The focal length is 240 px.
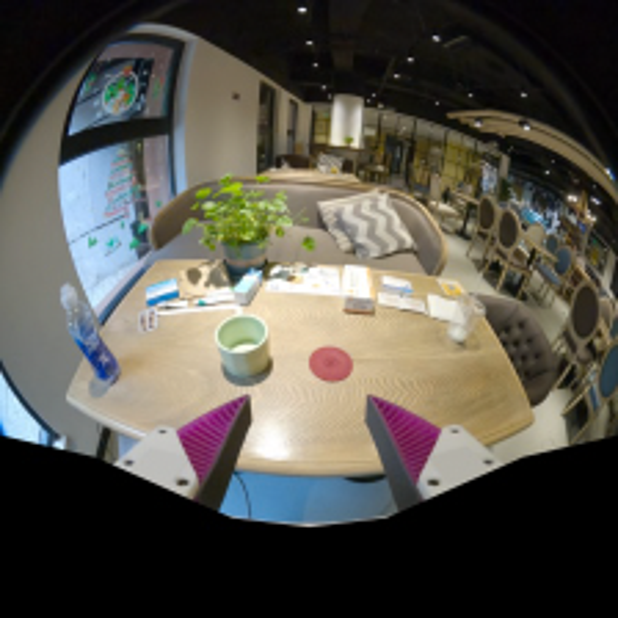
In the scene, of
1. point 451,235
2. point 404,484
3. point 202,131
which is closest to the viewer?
point 404,484

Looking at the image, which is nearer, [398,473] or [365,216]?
[398,473]

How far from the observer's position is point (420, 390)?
43.7 centimetres

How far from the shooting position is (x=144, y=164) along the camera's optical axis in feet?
3.764

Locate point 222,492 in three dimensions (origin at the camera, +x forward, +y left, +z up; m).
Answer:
(0.073, 0.037, -0.078)

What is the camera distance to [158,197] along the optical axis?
1.455m

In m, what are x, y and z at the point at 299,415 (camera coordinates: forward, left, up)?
(0.391, 0.019, -0.187)

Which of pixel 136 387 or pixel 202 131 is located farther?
pixel 202 131

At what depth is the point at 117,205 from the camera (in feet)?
3.329

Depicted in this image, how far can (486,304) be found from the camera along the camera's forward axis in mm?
860

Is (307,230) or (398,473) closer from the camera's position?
(398,473)

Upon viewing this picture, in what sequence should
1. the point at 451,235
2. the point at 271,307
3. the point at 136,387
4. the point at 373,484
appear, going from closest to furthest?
the point at 136,387
the point at 271,307
the point at 373,484
the point at 451,235

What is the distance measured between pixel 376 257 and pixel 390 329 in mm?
868

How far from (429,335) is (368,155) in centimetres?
615.3

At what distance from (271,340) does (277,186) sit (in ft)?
4.385

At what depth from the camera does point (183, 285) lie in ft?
2.029

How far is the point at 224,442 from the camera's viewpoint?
91mm

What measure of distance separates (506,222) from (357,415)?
281.0cm

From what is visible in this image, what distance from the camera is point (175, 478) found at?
0.058m

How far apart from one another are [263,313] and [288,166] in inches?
145.91

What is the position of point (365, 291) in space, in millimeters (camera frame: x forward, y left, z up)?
(605, -141, 42)

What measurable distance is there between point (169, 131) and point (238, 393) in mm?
2038

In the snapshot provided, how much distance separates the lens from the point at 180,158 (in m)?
1.442
